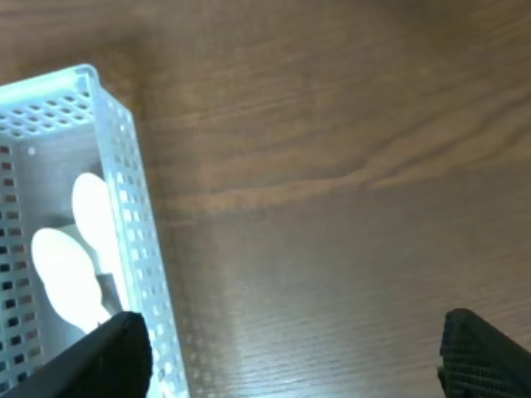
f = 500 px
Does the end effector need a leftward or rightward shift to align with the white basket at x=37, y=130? left
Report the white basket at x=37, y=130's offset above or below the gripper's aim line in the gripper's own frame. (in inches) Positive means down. 2.8
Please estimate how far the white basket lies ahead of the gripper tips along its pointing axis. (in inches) 12.2
